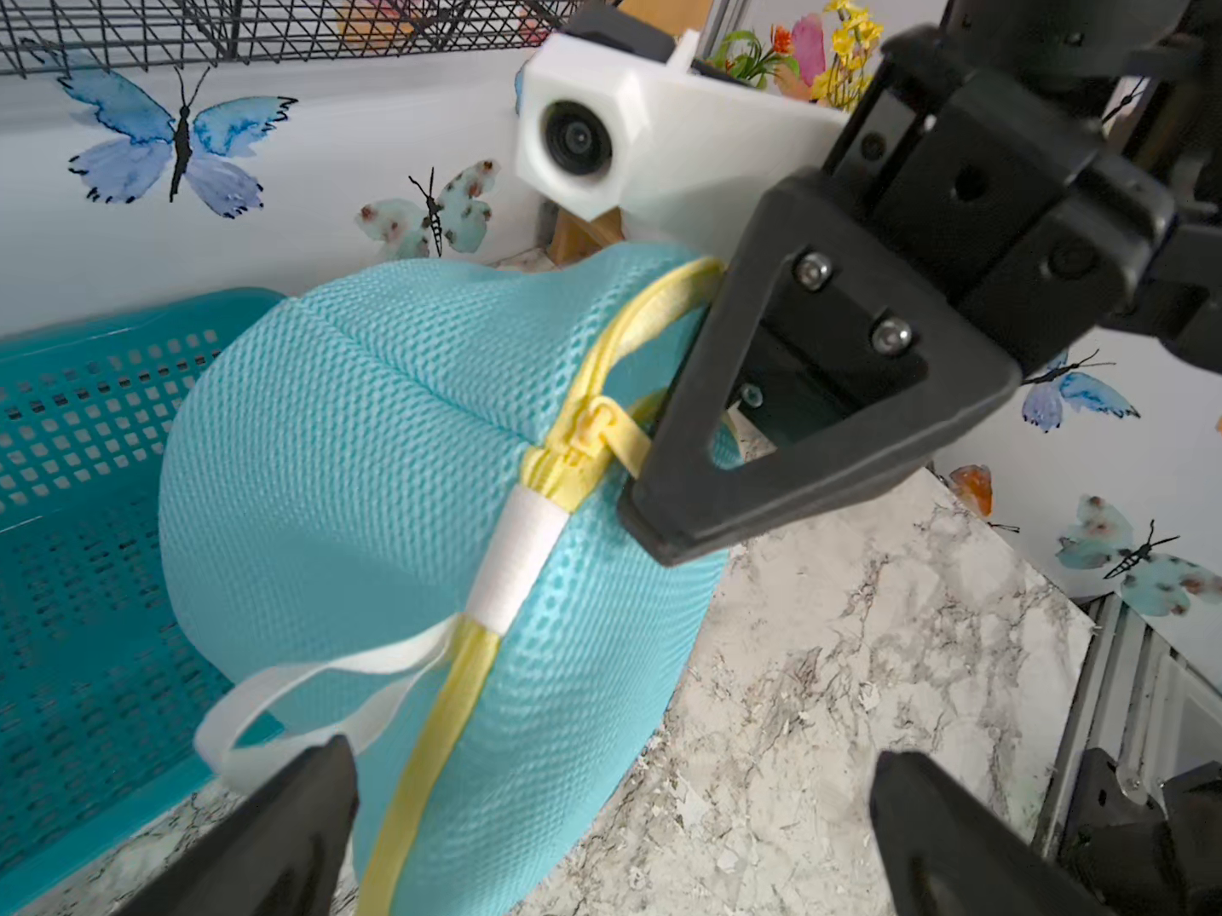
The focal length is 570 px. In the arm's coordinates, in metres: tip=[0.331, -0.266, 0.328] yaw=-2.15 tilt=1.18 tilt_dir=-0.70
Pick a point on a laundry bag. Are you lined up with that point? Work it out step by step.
Laundry bag: at (510, 592)
Where the gripper would land, going straight down: (568, 812)
Offset right in the image ≈ -0.021 m
Offset up in the image ≈ 0.021 m
Image right, in the arm's axes = (cos(yaw), sin(yaw)) = (cos(-2.15), sin(-2.15)) = (-0.547, -0.837)
Image up, in the arm's axes = (-sin(yaw), cos(yaw)) = (0.837, -0.547)
Move = offset right × image right + offset up × image up = -0.021 × (-0.547, -0.837) + 0.021 × (0.837, -0.547) = (0.029, 0.006) m
Goal = tip + move = (0.331, -0.266) + (0.029, 0.006) = (0.360, -0.260) m
Length of the move = √(0.029² + 0.006²) = 0.030 m
Lined up (within 0.02 m)? 0.030 ≥ 0.02, so no
